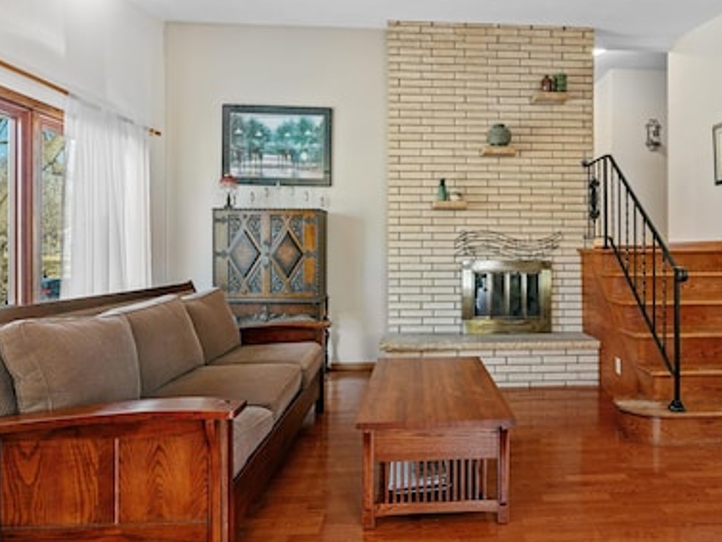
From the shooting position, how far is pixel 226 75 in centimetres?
511

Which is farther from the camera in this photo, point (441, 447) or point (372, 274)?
point (372, 274)

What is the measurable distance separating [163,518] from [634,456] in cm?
232

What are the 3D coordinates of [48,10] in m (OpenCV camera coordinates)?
(-1.89, -1.63, 3.74)

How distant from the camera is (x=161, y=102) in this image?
5.11m

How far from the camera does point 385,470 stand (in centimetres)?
253

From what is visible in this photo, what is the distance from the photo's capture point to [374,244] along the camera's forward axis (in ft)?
16.7

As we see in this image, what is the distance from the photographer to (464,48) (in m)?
4.68

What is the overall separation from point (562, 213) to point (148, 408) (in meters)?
3.80

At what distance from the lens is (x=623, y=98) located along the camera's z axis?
605cm

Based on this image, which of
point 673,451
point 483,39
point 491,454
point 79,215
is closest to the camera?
point 491,454

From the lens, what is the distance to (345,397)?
4.28m

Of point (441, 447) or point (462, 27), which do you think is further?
point (462, 27)

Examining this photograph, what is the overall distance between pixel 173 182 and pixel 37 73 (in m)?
1.67

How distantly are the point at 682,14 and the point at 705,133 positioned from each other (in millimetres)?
1008

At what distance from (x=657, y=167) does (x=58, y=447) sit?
628cm

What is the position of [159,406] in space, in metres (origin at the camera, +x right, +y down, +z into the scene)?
(-0.63, 0.43, 1.96)

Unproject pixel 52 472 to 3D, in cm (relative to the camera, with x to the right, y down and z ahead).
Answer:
(-96, 64, 202)

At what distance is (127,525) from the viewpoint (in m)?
2.01

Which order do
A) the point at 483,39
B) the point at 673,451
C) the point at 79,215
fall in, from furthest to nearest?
the point at 483,39, the point at 79,215, the point at 673,451

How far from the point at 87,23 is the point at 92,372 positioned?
2900 millimetres

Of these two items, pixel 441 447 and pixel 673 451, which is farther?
pixel 673 451

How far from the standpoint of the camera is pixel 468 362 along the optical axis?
327 centimetres
